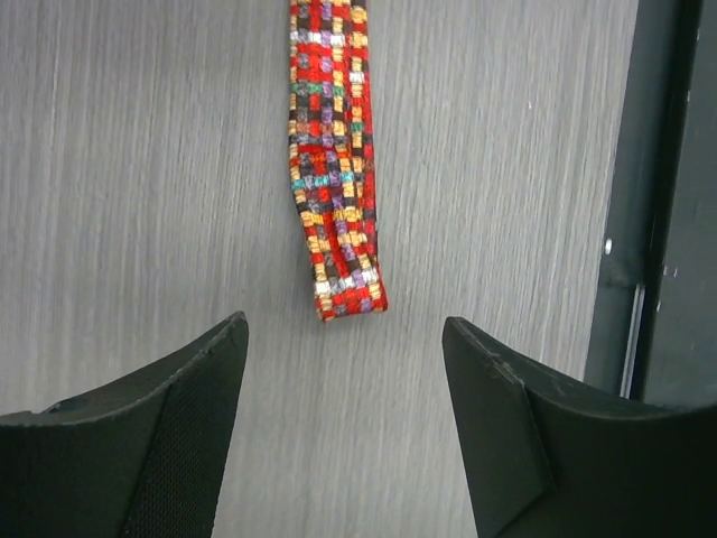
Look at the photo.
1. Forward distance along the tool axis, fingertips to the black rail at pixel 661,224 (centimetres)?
11.0 cm
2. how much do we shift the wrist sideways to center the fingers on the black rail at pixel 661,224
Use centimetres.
19.0 cm right
